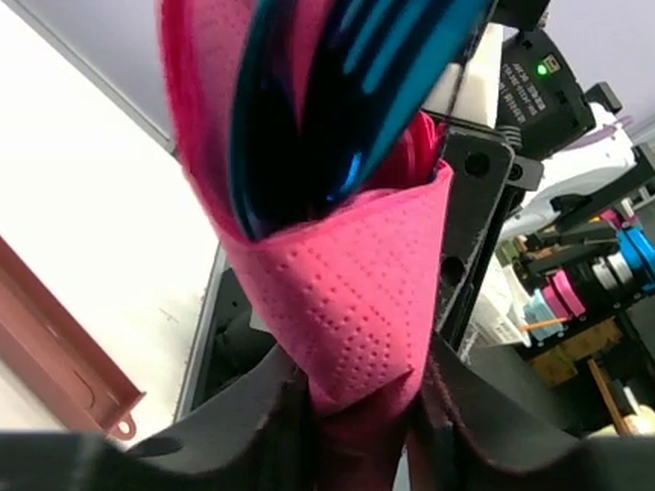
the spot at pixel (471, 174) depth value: 18.7 cm
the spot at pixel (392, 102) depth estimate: 7.2 cm
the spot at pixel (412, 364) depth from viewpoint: 9.8 cm
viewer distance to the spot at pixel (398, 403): 10.2 cm
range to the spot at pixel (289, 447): 9.0 cm
